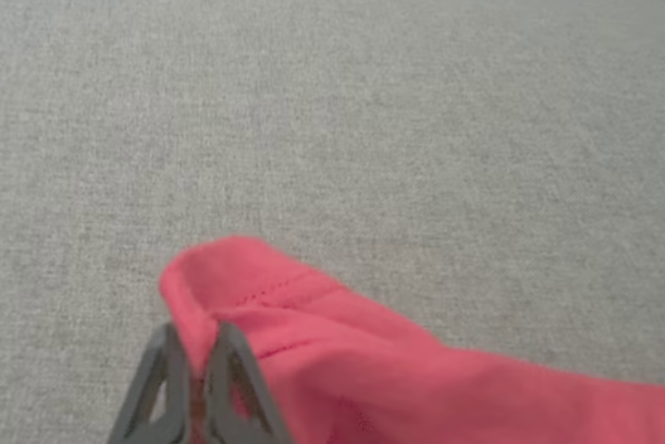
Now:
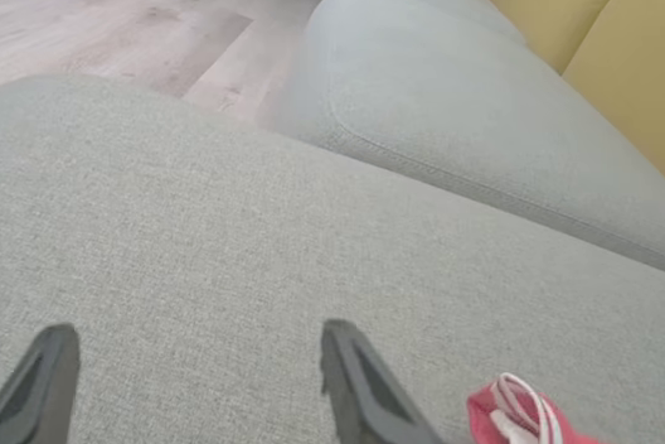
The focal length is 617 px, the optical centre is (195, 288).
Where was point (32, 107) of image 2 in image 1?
out of view
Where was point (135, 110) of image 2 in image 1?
out of view
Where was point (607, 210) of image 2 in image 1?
out of view
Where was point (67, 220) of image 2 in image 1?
out of view
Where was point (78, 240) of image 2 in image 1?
out of view
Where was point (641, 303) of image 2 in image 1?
out of view
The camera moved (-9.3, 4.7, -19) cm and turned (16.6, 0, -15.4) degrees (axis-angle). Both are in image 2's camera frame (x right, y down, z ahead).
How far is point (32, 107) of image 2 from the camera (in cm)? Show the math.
In image 1: out of view, so can't triangulate
Depth by eye ≈ 43.2 cm
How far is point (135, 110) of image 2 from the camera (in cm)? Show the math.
In image 1: out of view, so can't triangulate
Depth by eye ≈ 46.2 cm
